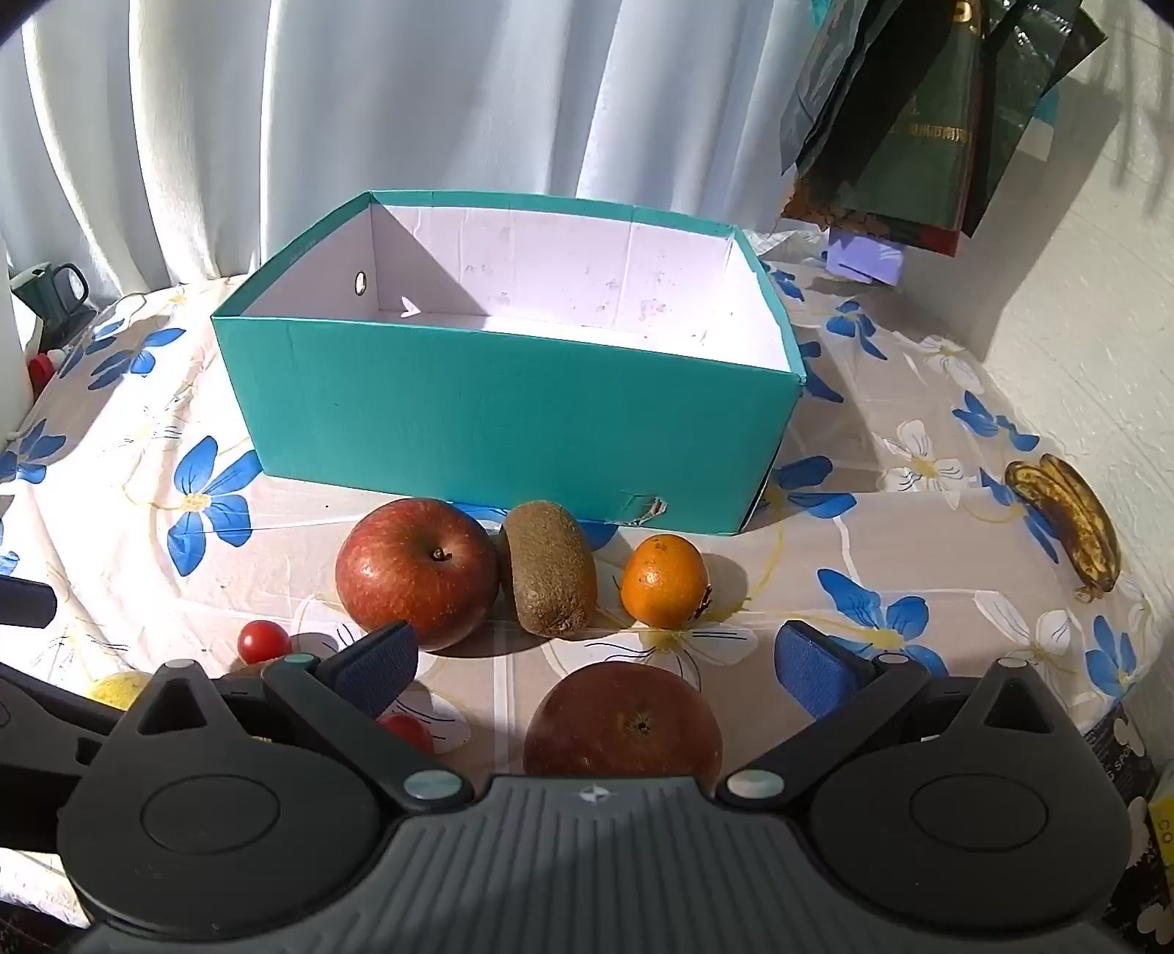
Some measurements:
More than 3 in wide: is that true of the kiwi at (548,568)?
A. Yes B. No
B
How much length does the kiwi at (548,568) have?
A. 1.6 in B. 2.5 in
B
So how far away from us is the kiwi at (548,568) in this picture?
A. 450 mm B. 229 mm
B
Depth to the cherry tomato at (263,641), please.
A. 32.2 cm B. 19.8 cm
B
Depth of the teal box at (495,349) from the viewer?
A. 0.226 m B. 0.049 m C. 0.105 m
A
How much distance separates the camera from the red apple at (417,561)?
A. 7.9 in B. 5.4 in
A
